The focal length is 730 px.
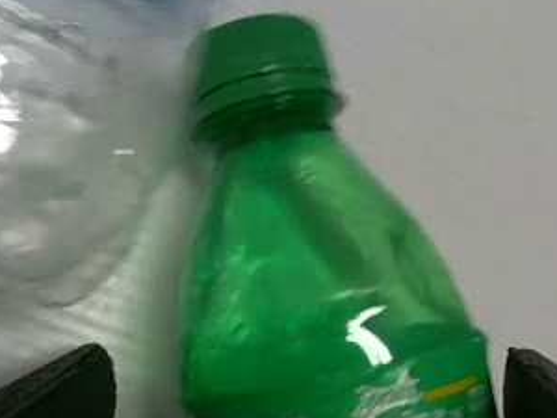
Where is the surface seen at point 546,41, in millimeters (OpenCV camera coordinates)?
(81, -50, 221)

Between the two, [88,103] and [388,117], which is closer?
[88,103]

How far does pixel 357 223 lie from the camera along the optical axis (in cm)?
12.7

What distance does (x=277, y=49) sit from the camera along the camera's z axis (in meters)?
0.14

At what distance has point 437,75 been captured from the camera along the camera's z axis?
7.99 inches

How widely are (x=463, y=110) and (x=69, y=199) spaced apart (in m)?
0.11

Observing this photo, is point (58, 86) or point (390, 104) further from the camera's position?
point (390, 104)

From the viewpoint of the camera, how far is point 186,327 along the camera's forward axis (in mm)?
130

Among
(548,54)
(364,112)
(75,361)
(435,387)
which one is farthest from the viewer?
(548,54)

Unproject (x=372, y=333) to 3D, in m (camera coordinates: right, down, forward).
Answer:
(0.015, 0.020, 0.114)

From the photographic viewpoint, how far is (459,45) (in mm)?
208

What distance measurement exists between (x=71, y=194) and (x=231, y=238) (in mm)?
46

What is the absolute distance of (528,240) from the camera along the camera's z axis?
20.5cm

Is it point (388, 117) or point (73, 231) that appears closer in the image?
point (73, 231)

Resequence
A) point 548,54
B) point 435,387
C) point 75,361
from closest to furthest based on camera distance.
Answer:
1. point 435,387
2. point 75,361
3. point 548,54

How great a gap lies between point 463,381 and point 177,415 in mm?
70

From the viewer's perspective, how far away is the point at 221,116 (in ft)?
0.46

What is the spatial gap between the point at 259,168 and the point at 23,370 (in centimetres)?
6.5

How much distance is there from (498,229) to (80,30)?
11.9cm

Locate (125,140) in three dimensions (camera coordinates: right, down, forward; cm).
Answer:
(-3.3, -1.5, 16.5)

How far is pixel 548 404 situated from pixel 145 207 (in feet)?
0.31

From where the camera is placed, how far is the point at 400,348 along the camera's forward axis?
11.3cm

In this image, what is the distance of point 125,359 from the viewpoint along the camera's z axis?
15.7 centimetres
